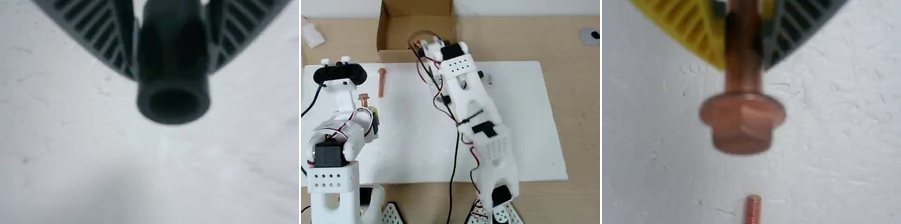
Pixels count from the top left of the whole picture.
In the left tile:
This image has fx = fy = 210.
How far does the camera sit from the point at (172,115)? Answer in a sentence.
Answer:
It's about 9.0 cm away.
distance camera the point at (167,73)
Answer in a sentence.
Answer:
I'd estimate 7.7 cm.
